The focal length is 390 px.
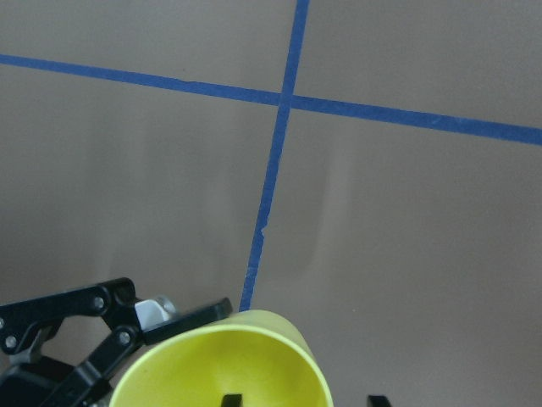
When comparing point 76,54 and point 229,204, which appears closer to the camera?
point 229,204

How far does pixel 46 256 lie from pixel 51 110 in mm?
154

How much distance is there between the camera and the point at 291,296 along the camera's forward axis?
31.1cm

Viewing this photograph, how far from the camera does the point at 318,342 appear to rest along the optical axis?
12.03 inches

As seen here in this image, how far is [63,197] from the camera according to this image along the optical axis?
1.321ft

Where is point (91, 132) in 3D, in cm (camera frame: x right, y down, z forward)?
(-17.5, -6.8, 38.2)

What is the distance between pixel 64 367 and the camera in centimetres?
19.5

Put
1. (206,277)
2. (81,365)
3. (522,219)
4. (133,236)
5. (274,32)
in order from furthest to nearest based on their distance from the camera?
(133,236)
(206,277)
(274,32)
(522,219)
(81,365)

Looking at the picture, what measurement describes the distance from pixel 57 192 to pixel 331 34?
0.314 meters

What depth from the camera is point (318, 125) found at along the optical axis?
0.294m

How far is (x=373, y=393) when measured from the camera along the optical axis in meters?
0.291

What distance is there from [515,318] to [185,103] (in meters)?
0.295

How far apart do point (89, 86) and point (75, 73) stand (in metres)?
0.022

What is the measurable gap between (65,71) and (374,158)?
0.317 m

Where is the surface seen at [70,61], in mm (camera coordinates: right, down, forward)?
(-199, -140, 387)

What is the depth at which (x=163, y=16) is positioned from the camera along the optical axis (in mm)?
341

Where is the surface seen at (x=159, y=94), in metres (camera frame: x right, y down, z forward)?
(-0.099, -0.096, 0.348)

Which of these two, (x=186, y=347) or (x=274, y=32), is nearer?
(x=186, y=347)

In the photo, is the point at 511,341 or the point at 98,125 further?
the point at 98,125

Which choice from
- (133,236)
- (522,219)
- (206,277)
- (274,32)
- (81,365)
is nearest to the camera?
(81,365)

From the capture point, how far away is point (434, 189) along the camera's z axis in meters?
0.267

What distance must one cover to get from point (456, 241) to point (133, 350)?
210 millimetres

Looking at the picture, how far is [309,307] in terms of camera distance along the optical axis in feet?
1.005
